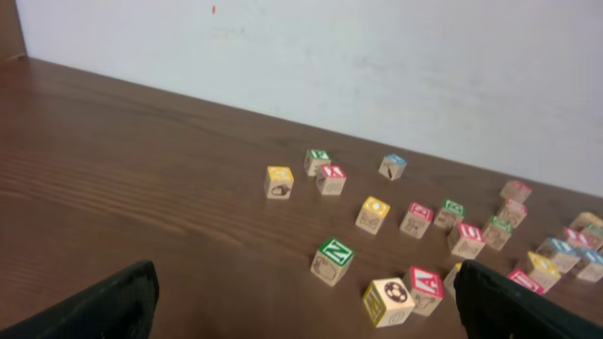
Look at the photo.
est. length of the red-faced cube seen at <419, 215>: 4 cm
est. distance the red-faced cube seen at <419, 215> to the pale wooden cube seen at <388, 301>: 15 cm
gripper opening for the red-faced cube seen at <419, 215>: 3 cm
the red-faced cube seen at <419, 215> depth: 38 cm
